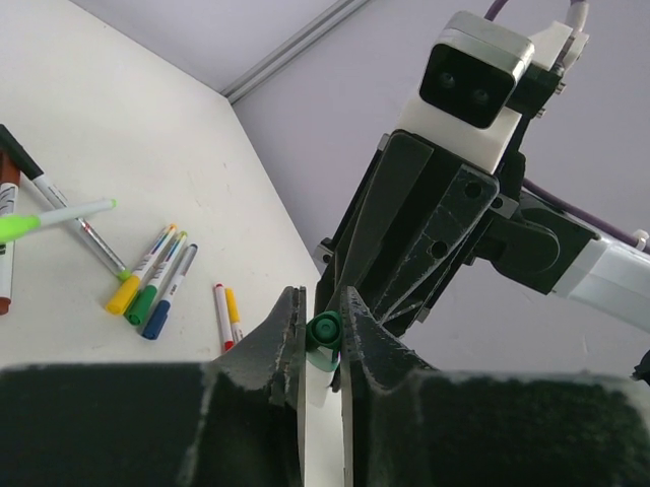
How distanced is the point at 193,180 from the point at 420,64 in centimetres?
48.2

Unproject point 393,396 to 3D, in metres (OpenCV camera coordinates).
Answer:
(0.007, 0.016, 0.042)

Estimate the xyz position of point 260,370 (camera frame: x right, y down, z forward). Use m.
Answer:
(-0.012, 0.022, 0.072)

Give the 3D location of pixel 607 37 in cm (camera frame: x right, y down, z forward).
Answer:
(45.1, -33.7, 63.0)

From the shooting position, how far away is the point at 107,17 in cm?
56.2

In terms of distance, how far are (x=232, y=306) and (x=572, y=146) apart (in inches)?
23.35

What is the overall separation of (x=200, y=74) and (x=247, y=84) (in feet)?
0.357

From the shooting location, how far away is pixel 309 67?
80.7cm

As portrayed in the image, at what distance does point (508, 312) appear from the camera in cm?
69.7

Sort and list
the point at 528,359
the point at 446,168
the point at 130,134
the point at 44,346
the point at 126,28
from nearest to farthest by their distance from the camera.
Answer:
the point at 446,168
the point at 44,346
the point at 130,134
the point at 126,28
the point at 528,359

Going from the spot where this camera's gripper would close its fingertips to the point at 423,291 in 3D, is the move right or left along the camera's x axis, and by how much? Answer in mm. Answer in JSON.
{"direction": "right", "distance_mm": 53}

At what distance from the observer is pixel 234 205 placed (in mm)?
594

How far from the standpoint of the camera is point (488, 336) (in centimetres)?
70.7

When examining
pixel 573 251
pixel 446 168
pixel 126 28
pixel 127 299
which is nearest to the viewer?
pixel 446 168

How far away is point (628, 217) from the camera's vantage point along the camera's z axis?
617 millimetres

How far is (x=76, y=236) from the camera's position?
0.317m

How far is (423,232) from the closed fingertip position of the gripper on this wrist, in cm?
6.6

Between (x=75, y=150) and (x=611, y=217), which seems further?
(x=611, y=217)

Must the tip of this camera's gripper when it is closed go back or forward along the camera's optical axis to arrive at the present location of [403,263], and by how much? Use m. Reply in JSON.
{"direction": "forward", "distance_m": 0.037}

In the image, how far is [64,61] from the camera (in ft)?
1.382

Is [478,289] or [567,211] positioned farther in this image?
[478,289]

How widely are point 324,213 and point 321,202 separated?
23 millimetres

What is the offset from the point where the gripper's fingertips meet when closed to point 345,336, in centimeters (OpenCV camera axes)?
(0.5, 0.4, -5.2)

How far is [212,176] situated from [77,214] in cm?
29.3

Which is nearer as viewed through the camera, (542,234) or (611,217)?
(542,234)

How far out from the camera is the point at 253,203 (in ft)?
2.161

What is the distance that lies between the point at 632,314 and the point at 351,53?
2.197 feet
